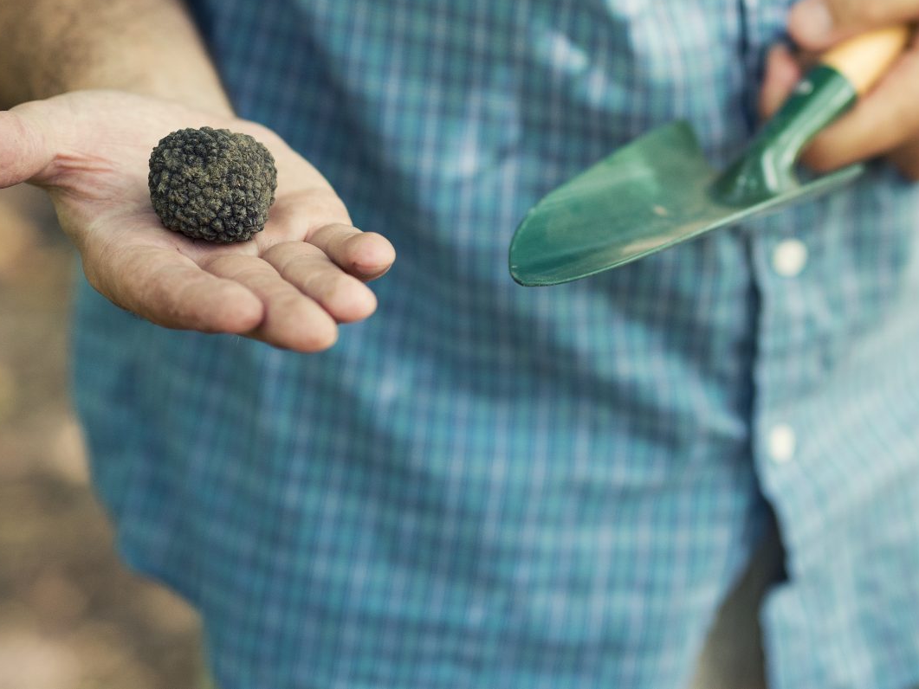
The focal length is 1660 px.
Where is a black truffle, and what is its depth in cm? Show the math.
Location: (211, 184)
Edges: (149, 167), (272, 200)
Apparent size = sqrt((272 - 149)^2 + (200 - 167)^2) = 127 px
Actual size ≈ 4.5 cm
Distance = focal length * actual size / apparent size = 1660 * 4.5 / 127 = 58.8 cm
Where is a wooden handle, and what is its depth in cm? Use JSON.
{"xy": [887, 40], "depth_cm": 70.4}
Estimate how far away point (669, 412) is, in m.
0.701
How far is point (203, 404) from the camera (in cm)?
72.9
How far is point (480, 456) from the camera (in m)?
0.700
